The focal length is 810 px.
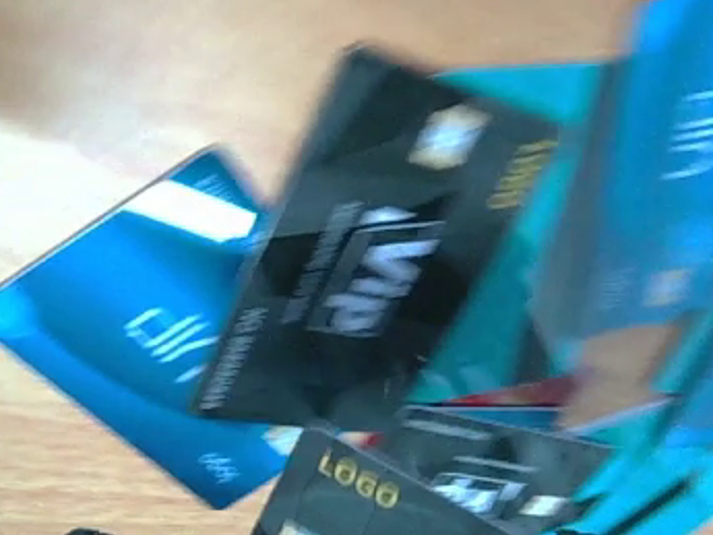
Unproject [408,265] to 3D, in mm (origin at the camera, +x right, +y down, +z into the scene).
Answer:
(11, 0, 169)

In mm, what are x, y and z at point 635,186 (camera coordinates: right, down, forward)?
(61, -18, 180)

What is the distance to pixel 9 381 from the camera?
0.150 m

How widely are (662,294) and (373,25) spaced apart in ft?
0.374

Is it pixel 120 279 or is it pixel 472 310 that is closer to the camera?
pixel 120 279

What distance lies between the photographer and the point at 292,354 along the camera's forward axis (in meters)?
0.172

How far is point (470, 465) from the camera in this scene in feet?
0.723

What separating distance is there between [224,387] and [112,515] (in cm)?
4.4

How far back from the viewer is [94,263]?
14.2 centimetres

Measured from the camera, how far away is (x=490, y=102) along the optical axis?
0.153 m

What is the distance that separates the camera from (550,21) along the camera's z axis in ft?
0.485

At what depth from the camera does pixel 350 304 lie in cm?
17.0

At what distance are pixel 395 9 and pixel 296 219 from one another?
0.042 meters

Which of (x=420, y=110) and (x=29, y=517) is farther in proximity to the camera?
(x=29, y=517)

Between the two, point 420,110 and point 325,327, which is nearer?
point 420,110

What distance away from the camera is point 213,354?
164 millimetres

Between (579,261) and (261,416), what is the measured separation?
8.1 cm

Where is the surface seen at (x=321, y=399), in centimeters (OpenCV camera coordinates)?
(-0.8, 3.0, 18.4)

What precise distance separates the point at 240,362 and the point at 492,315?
0.196ft

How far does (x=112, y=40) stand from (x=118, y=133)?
0.015 meters

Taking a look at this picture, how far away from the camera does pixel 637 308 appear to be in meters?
0.207

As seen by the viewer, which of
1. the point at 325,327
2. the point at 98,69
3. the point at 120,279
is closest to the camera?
the point at 98,69

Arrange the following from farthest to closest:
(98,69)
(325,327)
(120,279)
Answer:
(325,327) → (120,279) → (98,69)
